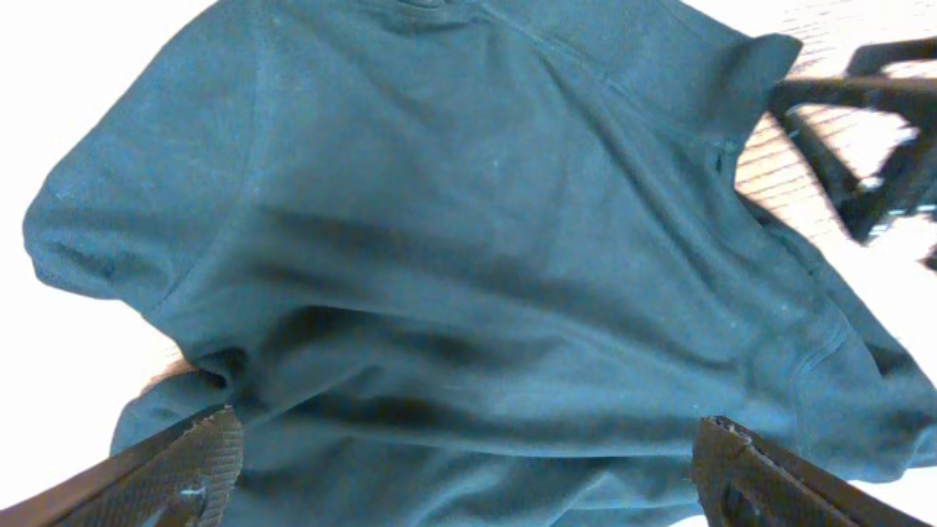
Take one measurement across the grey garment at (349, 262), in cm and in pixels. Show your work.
Physical span ~ 46.4 cm
Edge pixels: (35, 262), (824, 262)
Span in pixels = 824 - 35 = 789 px
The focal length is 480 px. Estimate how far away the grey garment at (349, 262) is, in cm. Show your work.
Depth = focal length * physical span / span in pixels = 480 * 46.4 / 789 = 28.2 cm
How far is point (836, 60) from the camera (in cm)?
29.1
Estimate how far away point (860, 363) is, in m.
0.311
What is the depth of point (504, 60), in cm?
27.1
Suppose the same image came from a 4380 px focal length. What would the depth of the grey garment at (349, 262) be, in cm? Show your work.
Depth = focal length * physical span / span in pixels = 4380 * 46.4 / 789 = 257.6 cm
